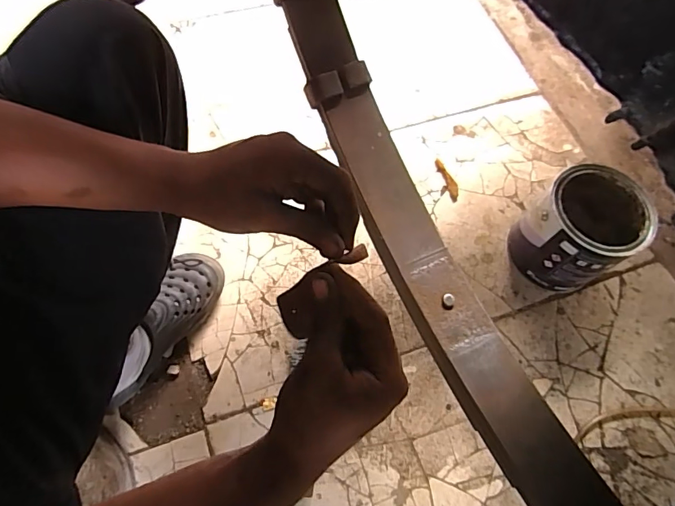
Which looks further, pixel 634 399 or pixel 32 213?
pixel 634 399

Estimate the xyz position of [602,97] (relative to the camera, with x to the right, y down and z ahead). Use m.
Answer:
(0.545, -0.320, 0.938)

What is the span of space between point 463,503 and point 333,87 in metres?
0.566

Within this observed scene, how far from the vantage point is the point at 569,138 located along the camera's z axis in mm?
890

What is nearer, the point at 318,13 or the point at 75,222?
the point at 75,222

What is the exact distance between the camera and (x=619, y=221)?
70.7 centimetres

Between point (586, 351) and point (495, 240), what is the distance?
22.4 centimetres

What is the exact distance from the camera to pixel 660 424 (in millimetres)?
671

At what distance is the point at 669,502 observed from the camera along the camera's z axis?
631mm

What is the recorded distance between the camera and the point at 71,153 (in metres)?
0.296

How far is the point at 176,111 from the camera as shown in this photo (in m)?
0.437

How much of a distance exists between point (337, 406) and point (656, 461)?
613mm

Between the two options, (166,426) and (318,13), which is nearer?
(318,13)

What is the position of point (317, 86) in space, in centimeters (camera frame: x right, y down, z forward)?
(-2.2, -18.2, 49.3)

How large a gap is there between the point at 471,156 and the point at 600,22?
69.1cm

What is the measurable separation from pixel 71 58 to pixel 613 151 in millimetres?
935

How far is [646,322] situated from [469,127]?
0.459 m

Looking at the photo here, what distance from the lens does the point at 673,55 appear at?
0.168m

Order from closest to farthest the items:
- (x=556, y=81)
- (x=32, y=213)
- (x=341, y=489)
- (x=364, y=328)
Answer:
(x=364, y=328)
(x=32, y=213)
(x=341, y=489)
(x=556, y=81)

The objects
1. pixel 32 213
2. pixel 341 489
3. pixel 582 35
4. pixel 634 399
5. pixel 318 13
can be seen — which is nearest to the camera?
pixel 582 35

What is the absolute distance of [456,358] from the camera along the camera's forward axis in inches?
17.80

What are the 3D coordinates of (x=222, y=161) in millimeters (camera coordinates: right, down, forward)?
(-79, -63, 308)

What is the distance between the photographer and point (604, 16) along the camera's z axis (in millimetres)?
184
